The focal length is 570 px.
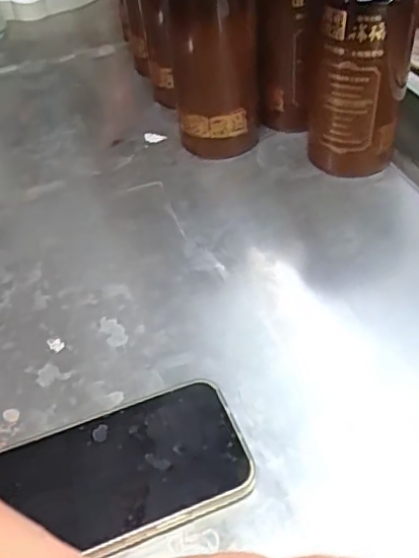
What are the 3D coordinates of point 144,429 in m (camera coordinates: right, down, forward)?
(-0.037, 0.087, 0.334)

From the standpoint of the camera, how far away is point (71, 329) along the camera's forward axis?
16.05 inches

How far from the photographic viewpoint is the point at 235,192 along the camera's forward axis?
0.519 metres

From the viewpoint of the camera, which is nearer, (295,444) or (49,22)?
(295,444)

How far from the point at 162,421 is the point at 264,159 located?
299 mm

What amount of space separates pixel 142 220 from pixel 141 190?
0.146 ft

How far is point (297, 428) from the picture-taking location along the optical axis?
349mm

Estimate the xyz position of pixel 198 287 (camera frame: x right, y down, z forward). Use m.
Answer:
(-0.008, 0.006, 0.432)

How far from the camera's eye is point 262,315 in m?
0.408

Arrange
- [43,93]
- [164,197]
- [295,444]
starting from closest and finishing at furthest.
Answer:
1. [295,444]
2. [164,197]
3. [43,93]

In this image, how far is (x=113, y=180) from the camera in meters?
0.532

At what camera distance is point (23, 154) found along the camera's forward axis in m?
0.532

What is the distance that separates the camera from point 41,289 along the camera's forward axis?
436 mm

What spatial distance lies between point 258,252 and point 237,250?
1.7 centimetres

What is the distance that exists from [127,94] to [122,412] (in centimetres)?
41.7

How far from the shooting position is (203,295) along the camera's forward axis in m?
0.425

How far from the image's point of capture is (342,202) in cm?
48.7

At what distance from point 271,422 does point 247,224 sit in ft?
0.618

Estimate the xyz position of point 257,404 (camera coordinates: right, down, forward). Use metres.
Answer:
(0.030, 0.078, 0.360)

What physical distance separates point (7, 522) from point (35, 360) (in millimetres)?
174

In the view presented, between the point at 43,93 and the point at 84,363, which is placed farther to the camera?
the point at 43,93

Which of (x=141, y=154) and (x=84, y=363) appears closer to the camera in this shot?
(x=84, y=363)

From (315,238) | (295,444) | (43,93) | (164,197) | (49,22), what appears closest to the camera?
(295,444)
